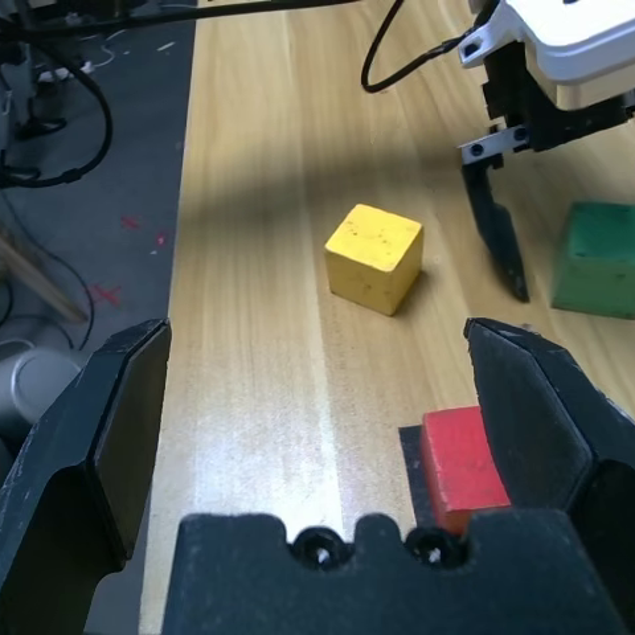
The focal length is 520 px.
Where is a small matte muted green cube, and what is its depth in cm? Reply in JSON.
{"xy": [610, 265], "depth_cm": 23.9}
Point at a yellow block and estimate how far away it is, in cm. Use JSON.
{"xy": [375, 250], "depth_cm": 27.0}
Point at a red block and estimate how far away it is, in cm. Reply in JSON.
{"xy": [463, 482], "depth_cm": 19.1}
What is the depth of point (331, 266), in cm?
28.6
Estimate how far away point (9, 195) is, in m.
1.797
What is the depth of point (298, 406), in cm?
26.7
